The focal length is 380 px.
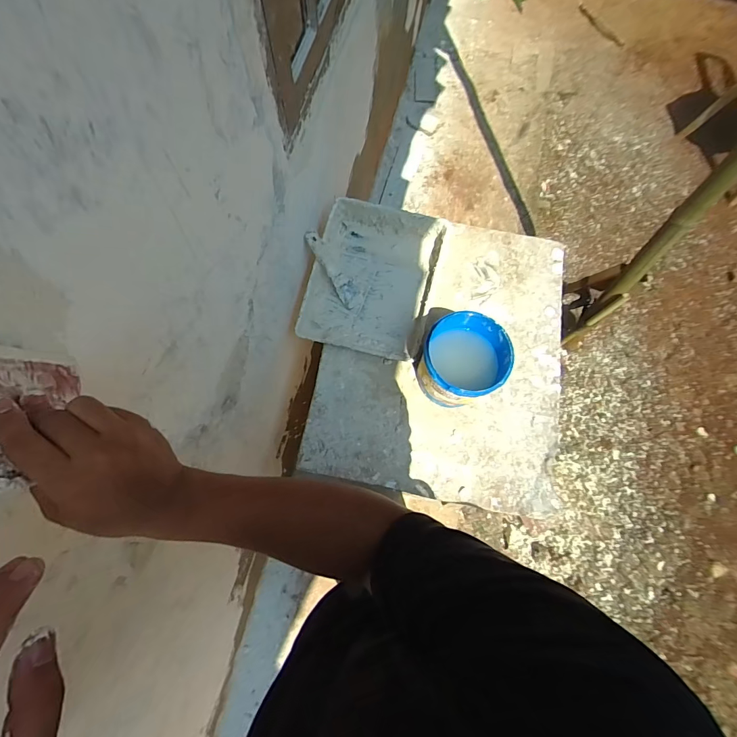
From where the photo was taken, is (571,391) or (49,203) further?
(571,391)

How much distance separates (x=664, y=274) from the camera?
181.2 cm

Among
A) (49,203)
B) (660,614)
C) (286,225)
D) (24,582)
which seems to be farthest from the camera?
(660,614)

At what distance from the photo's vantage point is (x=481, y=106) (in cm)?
194.2

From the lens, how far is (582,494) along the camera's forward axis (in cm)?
142.1

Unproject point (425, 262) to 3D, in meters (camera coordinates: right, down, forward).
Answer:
(0.140, -0.260, 0.930)

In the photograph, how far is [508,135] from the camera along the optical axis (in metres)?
1.877

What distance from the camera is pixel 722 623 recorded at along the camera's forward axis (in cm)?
133.2

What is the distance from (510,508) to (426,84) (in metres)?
2.123

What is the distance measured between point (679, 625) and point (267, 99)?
1.942m

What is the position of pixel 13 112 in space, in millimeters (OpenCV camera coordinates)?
(-220, -158, 236)

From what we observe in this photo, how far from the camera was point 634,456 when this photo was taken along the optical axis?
147.2 centimetres

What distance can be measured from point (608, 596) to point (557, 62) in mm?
2674

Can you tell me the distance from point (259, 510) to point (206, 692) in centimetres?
91.4

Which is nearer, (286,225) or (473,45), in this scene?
(286,225)

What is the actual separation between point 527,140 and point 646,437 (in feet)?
4.924

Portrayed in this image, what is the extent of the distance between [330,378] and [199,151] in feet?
1.648

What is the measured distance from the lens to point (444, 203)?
5.591ft

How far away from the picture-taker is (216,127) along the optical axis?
455 mm

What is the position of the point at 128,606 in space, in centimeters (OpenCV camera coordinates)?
(-31.7, 31.4, 50.3)

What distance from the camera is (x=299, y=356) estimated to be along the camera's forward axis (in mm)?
1059

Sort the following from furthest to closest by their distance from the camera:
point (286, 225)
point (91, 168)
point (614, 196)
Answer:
1. point (614, 196)
2. point (286, 225)
3. point (91, 168)

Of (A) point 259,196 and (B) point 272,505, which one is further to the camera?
(A) point 259,196
